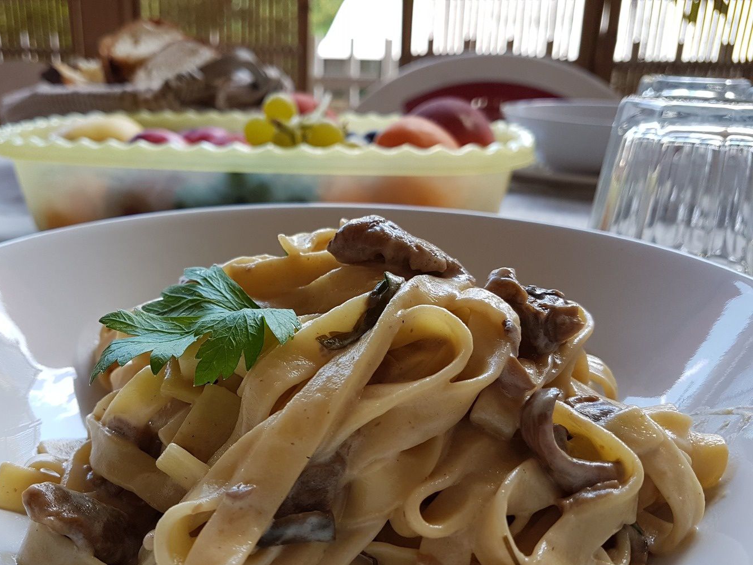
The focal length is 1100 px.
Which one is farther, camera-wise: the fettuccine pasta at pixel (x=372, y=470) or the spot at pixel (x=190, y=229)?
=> the spot at pixel (x=190, y=229)
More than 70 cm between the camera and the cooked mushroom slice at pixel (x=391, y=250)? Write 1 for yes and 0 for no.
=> 0
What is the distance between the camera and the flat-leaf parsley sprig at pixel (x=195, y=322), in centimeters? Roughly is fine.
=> 28 cm
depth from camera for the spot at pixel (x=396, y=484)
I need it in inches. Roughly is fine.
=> 10 in
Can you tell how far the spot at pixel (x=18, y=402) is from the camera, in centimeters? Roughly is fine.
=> 29 cm
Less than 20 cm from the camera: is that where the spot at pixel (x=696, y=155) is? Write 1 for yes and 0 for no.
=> 0
